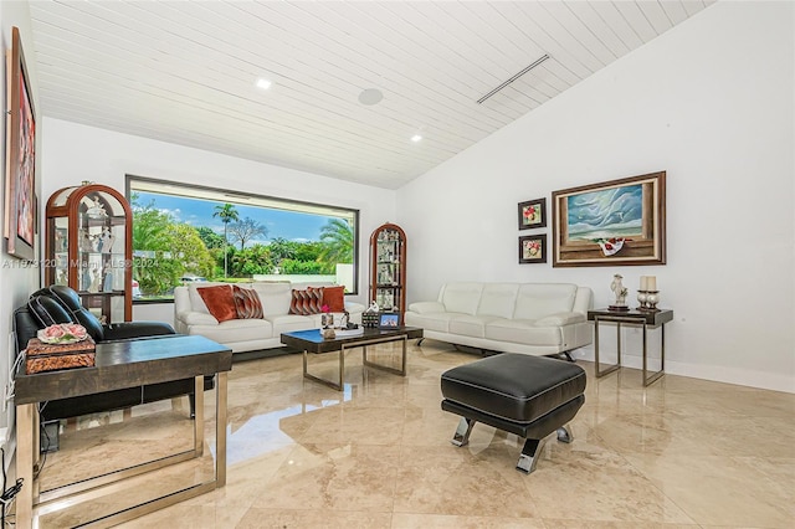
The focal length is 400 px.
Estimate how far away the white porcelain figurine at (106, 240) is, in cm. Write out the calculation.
Edges: (109, 226), (104, 254)
True size ≈ 28.1 cm
Size in pixels = sqrt((109 - 104)^2 + (254 - 226)^2) = 28 px
Depth = focal length * true size / size in pixels = 400 * 28.1 / 28 = 401.4 cm
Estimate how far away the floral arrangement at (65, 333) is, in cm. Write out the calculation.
Edges: (36, 336), (87, 333)
True size ≈ 20.1 cm
Size in pixels = sqrt((87 - 36)^2 + (336 - 333)^2) = 51 px
Depth = focal length * true size / size in pixels = 400 * 20.1 / 51 = 157.6 cm
